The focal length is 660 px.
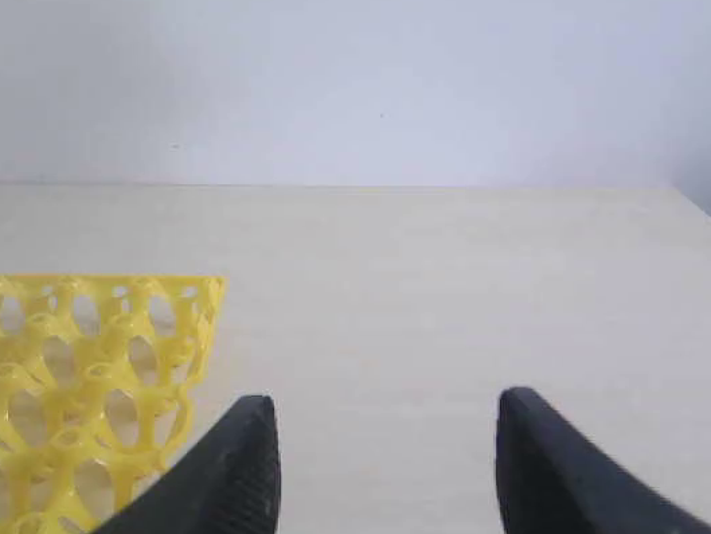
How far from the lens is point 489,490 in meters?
0.357

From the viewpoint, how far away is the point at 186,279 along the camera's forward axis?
46.7 cm

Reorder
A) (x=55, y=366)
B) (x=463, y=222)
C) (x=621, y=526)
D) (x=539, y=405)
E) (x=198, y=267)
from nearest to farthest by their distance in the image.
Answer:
(x=621, y=526) < (x=539, y=405) < (x=55, y=366) < (x=198, y=267) < (x=463, y=222)

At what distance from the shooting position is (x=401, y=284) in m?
0.541

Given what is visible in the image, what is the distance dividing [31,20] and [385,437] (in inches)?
20.07

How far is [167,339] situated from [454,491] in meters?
0.201

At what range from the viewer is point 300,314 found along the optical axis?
1.634 feet

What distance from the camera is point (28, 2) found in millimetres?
614

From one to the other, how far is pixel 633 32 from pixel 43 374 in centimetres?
59.2

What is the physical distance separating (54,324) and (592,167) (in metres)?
0.552

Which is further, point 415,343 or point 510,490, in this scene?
point 415,343

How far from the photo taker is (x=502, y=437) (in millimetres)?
116

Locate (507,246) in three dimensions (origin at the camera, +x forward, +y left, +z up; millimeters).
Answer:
(605, -140, 19)

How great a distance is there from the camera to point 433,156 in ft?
2.303

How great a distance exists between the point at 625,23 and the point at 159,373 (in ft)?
1.756

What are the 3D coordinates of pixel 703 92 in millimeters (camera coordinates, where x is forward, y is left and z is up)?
(677, -360, 181)

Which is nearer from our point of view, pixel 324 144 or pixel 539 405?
pixel 539 405

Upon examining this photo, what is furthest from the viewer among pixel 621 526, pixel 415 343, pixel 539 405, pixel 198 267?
pixel 198 267

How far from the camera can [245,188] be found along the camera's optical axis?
69.9 centimetres

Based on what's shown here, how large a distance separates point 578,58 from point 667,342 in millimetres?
314

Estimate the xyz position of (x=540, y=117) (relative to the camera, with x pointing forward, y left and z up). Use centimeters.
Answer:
(68.1, -19.3, 15.5)

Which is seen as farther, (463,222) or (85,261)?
(463,222)

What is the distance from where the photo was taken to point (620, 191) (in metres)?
0.730
